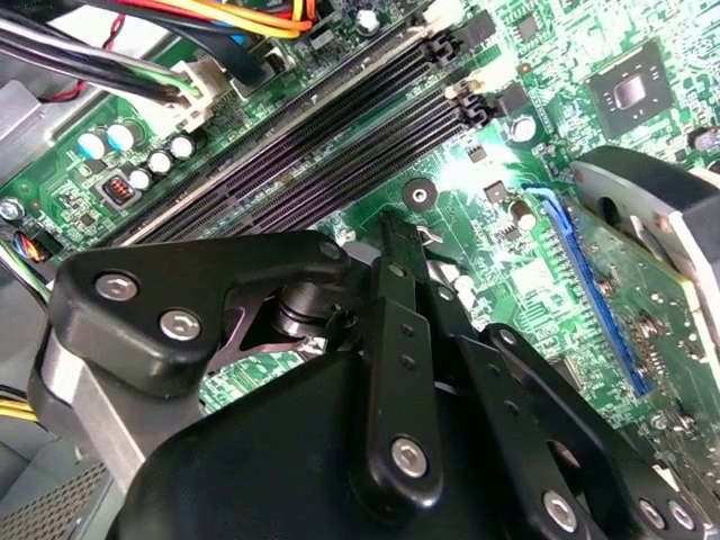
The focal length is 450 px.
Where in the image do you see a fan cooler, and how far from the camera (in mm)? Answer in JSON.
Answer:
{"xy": [658, 225], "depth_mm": 94}

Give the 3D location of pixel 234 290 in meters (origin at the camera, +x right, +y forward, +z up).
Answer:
(-0.025, 0.090, -0.005)

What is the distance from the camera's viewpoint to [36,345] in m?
0.192

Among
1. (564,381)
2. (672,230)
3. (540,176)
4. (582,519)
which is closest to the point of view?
(582,519)

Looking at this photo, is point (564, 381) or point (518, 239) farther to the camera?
point (518, 239)

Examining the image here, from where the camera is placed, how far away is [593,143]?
0.479 feet

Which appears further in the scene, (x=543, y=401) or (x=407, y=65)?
(x=407, y=65)

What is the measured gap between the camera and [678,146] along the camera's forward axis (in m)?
0.147

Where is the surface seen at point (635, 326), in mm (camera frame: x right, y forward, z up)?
(87, 138, -19)

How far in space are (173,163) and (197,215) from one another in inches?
0.75

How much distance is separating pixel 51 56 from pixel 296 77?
0.066 metres

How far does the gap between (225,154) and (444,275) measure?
0.087 metres

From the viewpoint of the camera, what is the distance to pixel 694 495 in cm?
18.5

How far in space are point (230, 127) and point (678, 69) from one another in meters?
0.141

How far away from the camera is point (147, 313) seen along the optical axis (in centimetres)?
7.1

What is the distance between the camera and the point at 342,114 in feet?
0.443

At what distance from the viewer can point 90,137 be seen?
0.439ft

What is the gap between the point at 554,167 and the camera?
149mm
